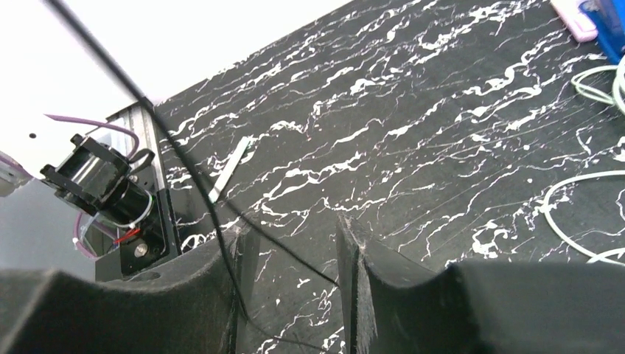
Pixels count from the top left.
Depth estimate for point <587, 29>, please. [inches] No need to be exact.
About 18 inches.
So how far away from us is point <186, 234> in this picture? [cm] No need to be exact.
About 45 centimetres.
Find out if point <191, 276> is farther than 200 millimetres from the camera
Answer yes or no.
No.
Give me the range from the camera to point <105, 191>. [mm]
About 396 millimetres.
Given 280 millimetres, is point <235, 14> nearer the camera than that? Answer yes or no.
No.
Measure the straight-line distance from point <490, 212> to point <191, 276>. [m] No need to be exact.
About 0.36 metres.
